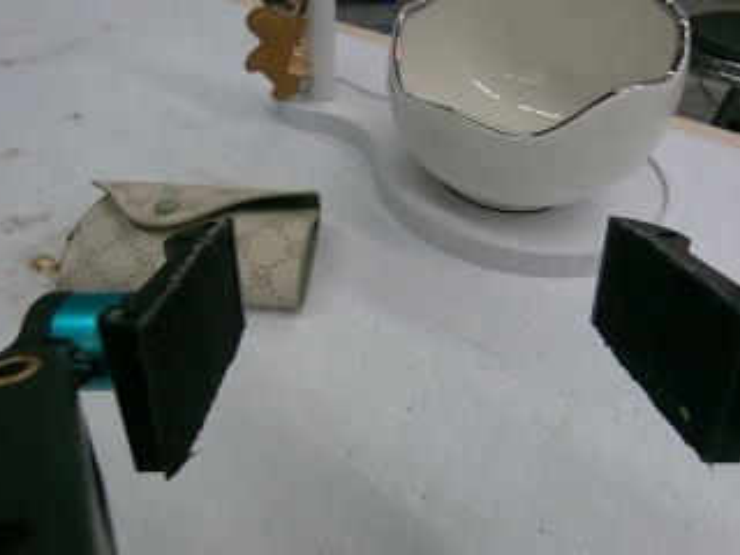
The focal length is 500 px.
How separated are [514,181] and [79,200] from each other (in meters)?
0.22

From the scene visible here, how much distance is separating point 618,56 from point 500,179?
0.10 meters

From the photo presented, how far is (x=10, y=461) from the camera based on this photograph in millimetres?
53

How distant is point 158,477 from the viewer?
0.16m

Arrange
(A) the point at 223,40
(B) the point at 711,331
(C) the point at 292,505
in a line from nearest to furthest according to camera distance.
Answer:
(B) the point at 711,331, (C) the point at 292,505, (A) the point at 223,40

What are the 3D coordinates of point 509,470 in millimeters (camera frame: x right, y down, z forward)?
(48, 66, 171)

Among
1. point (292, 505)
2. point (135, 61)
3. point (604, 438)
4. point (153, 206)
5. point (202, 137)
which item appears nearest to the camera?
point (292, 505)

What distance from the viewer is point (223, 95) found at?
14.39 inches

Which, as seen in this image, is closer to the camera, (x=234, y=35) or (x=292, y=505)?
(x=292, y=505)

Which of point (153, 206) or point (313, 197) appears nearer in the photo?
point (153, 206)

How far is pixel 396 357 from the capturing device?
20.4cm

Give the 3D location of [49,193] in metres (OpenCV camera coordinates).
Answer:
(-0.172, -0.046, 0.272)

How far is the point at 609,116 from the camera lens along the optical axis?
192 millimetres

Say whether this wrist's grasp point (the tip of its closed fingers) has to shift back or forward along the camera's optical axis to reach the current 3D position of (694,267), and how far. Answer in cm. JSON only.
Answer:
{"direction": "back", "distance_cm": 2.7}

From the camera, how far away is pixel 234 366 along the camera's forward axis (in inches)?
7.70

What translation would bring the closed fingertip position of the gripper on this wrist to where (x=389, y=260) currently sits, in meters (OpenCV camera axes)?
(-0.001, -0.015, 0.134)

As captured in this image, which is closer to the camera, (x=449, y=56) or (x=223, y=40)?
(x=449, y=56)

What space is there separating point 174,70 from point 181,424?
38.3cm

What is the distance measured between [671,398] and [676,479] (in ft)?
0.35

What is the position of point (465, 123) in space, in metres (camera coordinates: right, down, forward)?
(0.039, -0.063, 0.205)

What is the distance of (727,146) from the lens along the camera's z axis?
34.7 cm

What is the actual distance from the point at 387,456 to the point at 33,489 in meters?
0.14

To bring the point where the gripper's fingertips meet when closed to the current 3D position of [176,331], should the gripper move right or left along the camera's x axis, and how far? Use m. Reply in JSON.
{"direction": "left", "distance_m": 0.042}

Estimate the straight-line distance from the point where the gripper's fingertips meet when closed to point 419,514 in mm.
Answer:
84

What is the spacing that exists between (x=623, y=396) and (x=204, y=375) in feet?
0.55

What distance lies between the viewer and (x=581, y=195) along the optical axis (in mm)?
231

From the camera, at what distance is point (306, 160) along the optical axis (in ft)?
1.00
